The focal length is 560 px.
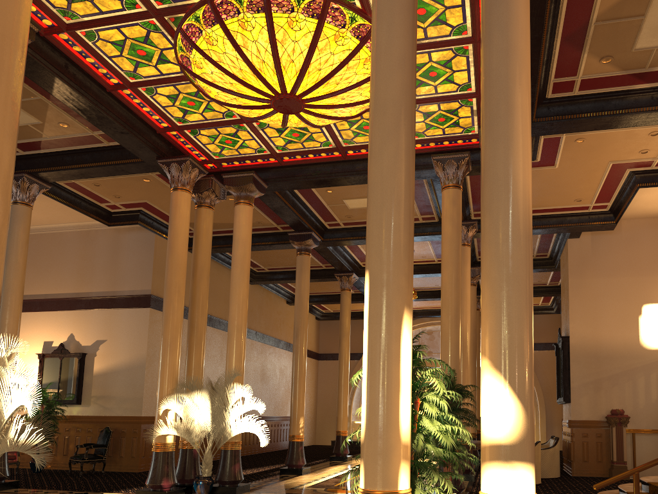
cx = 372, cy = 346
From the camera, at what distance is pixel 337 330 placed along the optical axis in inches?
1062

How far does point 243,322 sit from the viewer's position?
10.3 metres

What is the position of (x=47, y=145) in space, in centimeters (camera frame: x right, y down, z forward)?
(-594, -364, 1010)

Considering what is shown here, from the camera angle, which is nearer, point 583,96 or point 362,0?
point 362,0

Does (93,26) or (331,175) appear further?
(331,175)

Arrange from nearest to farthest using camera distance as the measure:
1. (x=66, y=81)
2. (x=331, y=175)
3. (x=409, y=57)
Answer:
(x=409, y=57) → (x=66, y=81) → (x=331, y=175)

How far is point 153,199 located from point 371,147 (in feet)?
33.0

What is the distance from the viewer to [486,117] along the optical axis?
3.93 metres

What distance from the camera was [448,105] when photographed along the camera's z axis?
8646 mm

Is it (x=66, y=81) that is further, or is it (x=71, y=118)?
(x=71, y=118)

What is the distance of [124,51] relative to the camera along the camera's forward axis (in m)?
7.43

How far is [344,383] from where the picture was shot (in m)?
17.4

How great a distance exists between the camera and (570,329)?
13899mm

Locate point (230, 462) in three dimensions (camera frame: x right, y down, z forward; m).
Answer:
(-2.51, 2.07, 9.94)

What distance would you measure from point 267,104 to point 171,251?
11.1 feet

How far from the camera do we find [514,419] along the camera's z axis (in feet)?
11.8

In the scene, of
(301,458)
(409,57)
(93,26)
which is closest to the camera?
(409,57)

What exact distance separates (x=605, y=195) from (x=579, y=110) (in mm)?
4209

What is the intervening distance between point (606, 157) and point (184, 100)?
7459 mm

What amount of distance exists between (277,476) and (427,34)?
9.41 meters

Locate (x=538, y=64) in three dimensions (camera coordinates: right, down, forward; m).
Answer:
(2.08, -3.62, 7.17)

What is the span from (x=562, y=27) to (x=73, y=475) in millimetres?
12754

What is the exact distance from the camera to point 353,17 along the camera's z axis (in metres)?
6.58
